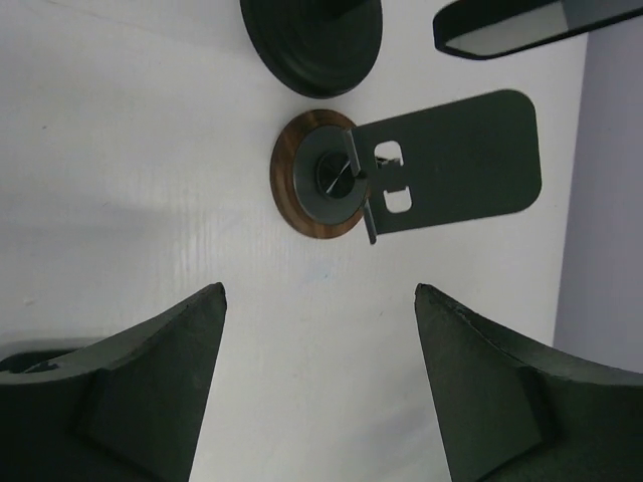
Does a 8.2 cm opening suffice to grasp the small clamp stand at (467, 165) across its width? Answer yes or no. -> yes
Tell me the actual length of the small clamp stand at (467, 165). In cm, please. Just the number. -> 15.7
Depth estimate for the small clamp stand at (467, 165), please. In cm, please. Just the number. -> 20.1
